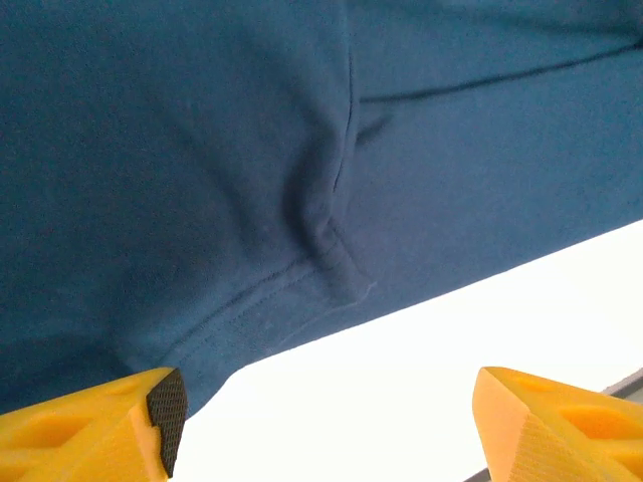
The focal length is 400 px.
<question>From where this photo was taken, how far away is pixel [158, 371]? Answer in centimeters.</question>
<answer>8.8</answer>
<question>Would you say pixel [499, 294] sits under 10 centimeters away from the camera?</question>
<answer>no</answer>
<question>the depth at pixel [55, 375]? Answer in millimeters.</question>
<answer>123</answer>
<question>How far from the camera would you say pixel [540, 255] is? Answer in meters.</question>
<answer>0.223</answer>
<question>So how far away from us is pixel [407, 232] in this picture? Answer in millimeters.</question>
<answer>180</answer>
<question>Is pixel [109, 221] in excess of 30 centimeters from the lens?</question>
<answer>no</answer>
